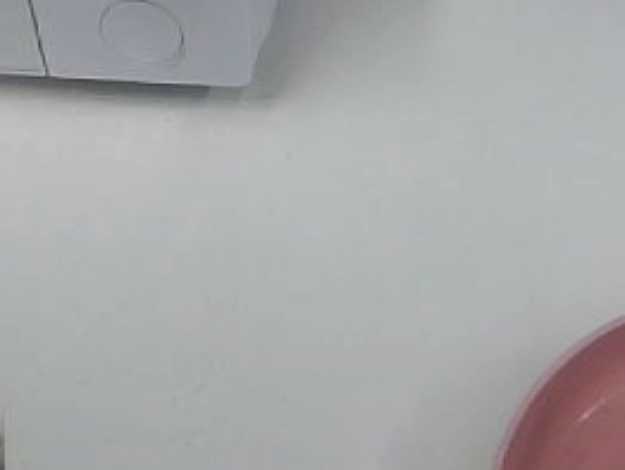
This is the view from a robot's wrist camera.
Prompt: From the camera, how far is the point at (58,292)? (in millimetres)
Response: Depth: 485mm.

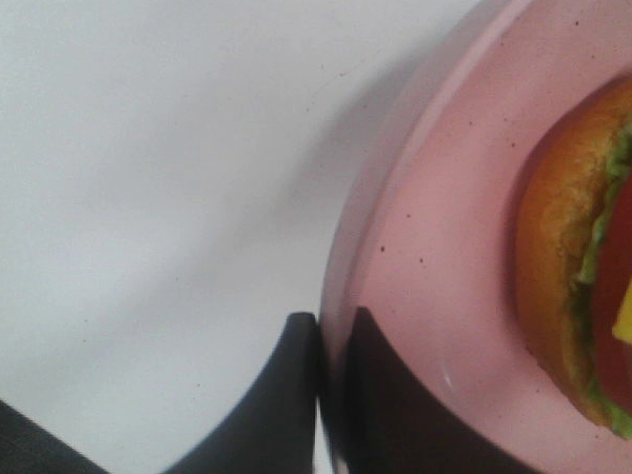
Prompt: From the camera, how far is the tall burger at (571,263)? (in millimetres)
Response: Depth: 118mm.

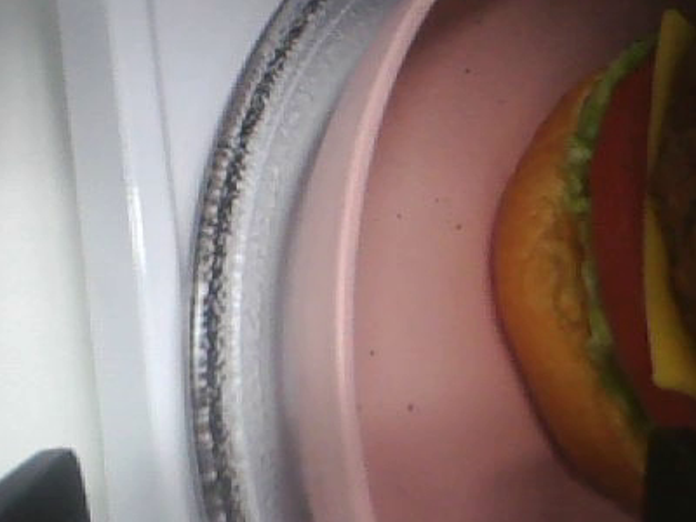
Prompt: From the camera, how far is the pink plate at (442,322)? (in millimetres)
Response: Depth: 177mm.

